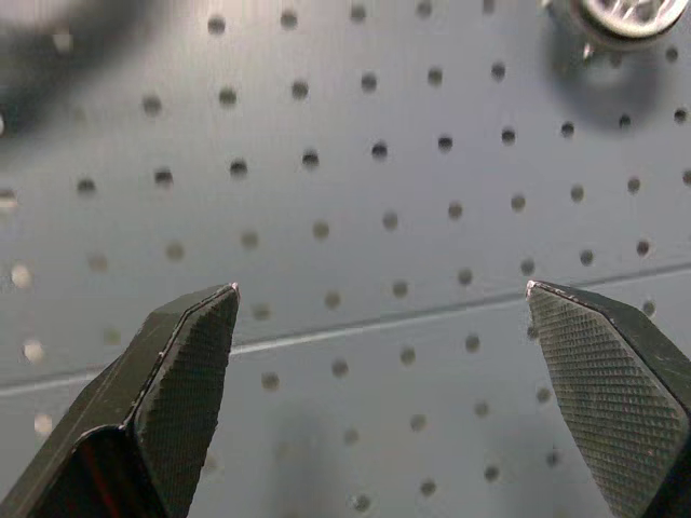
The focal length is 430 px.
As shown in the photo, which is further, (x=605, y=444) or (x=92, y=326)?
(x=92, y=326)

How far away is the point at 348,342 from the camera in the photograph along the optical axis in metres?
0.15

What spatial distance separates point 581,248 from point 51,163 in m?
0.19

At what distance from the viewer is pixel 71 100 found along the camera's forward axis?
0.14 metres

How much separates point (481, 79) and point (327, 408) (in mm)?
132

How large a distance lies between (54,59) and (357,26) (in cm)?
10.2

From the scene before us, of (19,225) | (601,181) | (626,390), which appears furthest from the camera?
(601,181)

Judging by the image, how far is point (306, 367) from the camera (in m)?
0.15

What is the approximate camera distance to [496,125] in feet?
0.51

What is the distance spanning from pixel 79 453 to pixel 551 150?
168 millimetres

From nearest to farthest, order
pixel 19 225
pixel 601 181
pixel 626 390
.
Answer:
1. pixel 626 390
2. pixel 19 225
3. pixel 601 181

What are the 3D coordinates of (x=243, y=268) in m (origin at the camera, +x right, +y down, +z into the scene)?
(-0.035, 0.002, 0.145)

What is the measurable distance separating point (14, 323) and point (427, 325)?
13.7 centimetres

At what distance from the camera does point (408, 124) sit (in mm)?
153

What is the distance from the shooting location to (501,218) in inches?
6.21

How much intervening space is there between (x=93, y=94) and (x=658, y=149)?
8.23 inches

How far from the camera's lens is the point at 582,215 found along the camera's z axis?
0.16m

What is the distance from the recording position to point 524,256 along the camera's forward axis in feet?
0.52

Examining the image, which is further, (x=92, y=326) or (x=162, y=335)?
(x=92, y=326)

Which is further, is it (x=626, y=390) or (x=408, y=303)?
(x=408, y=303)

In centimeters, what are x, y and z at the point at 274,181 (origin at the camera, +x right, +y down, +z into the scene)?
(-2.4, -2.7, 14.6)

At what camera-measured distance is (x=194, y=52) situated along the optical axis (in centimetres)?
14.1

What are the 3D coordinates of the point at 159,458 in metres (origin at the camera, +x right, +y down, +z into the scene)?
(-0.028, 0.030, 0.064)
